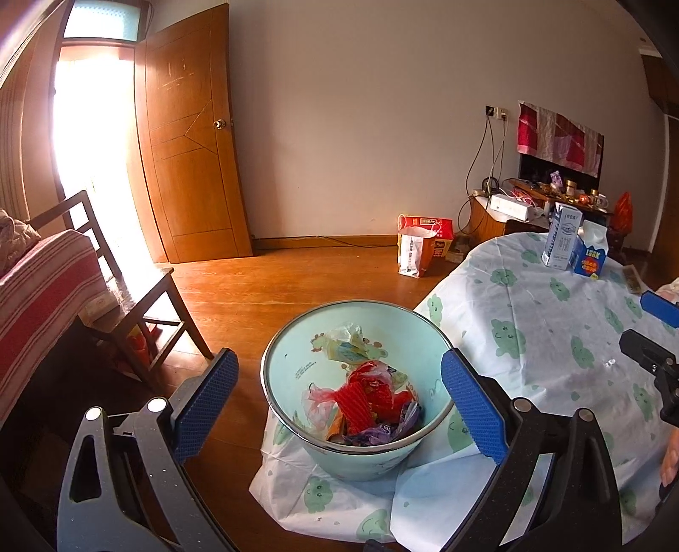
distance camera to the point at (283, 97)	136 centimeters
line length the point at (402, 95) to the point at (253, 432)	192 centimeters
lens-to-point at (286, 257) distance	182 centimeters
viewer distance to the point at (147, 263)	187 centimeters
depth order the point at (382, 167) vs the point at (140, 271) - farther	The point at (382, 167)
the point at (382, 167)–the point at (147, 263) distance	209 centimeters
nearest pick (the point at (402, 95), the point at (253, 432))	The point at (253, 432)
